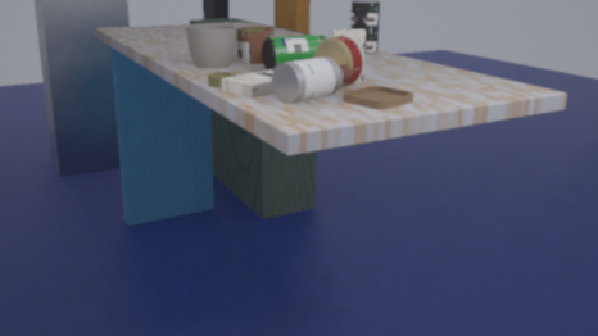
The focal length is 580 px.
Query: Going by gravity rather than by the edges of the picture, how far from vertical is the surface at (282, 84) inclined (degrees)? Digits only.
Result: 0
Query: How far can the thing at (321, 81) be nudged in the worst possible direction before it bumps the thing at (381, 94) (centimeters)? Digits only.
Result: 1.2
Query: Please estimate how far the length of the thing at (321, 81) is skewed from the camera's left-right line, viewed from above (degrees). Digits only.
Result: 42
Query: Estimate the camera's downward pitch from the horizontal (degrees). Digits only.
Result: 20
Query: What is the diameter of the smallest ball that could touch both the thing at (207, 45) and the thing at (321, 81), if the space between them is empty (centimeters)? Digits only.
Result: 26.4
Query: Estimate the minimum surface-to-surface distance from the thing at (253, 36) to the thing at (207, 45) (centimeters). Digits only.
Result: 1.1
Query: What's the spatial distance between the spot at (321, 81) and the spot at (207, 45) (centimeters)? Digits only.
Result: 34.0
